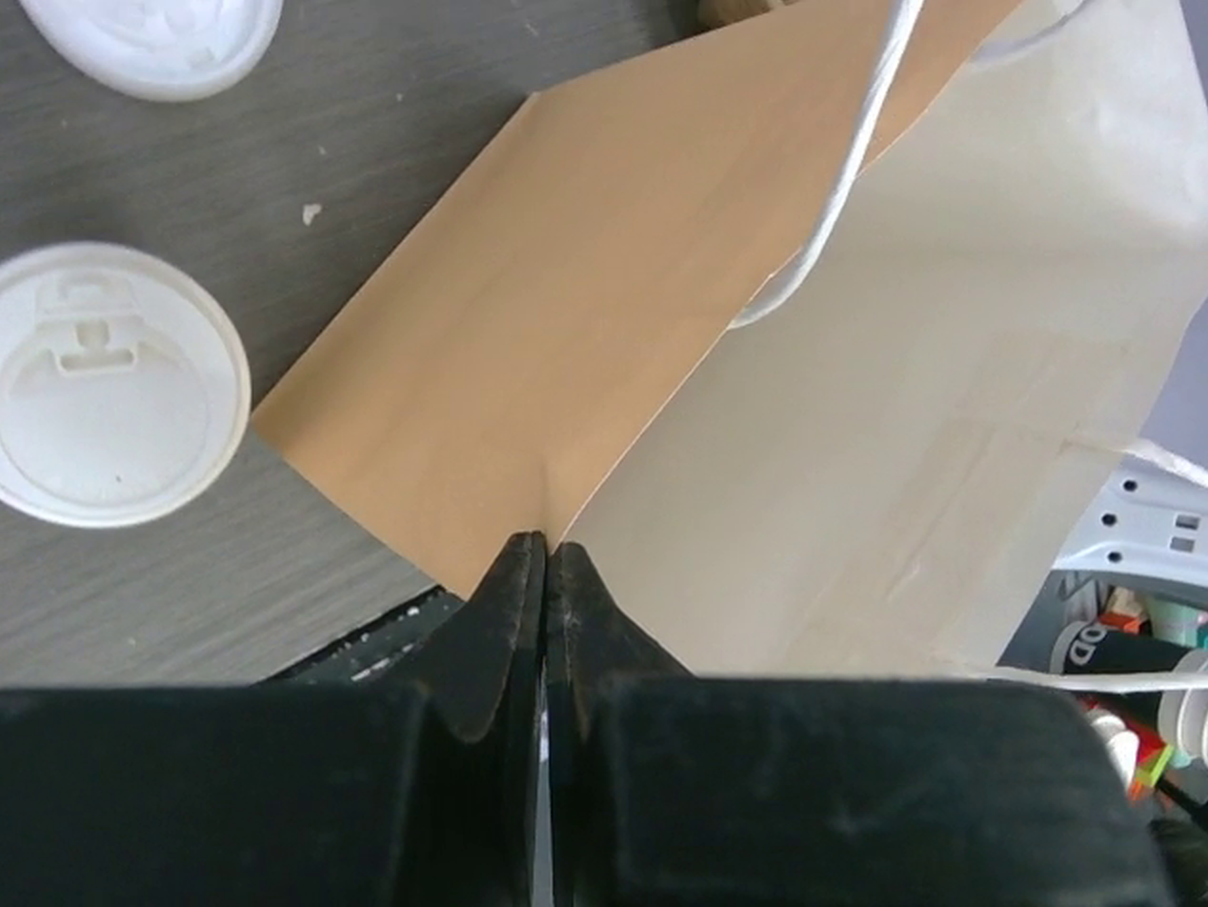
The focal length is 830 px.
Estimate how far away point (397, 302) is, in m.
0.33
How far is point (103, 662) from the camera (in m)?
0.36
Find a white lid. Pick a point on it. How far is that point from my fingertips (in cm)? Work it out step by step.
Where the fingertips would meet: at (542, 553), depth ≈ 14.9 cm
White lid: at (88, 382), depth ≈ 24.9 cm
Ahead = object depth - fingertip depth = 24.9 - 14.9 = 10.0 cm
Right of the fingertips ≈ -14.0 cm
Down from the fingertips ≈ -4.0 cm
Straight-line distance = √(ahead² + right² + down²) = √(10.0² + (-14.0)² + (-4.0)²) = 17.7 cm
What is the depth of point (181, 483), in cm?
26.9
